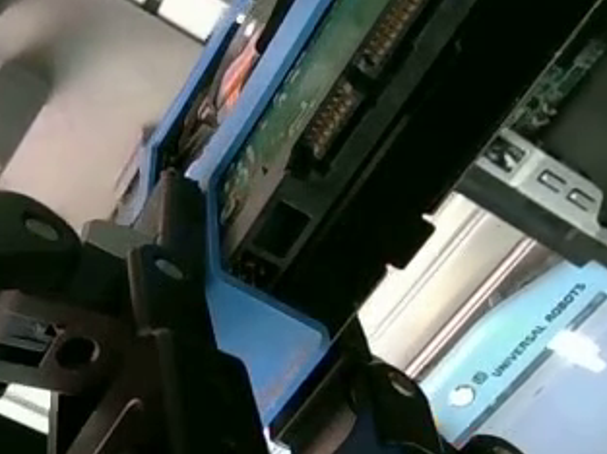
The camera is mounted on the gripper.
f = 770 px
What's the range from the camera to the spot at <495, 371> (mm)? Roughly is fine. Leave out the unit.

509

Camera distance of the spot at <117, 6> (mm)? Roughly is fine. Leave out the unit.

420

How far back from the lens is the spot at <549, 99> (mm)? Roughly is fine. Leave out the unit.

464

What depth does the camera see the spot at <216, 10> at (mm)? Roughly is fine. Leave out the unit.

431

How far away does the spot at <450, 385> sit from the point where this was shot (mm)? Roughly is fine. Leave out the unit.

508

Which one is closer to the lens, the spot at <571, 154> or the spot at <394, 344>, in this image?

spot at <571, 154>

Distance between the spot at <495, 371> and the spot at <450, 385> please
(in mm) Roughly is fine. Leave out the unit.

29

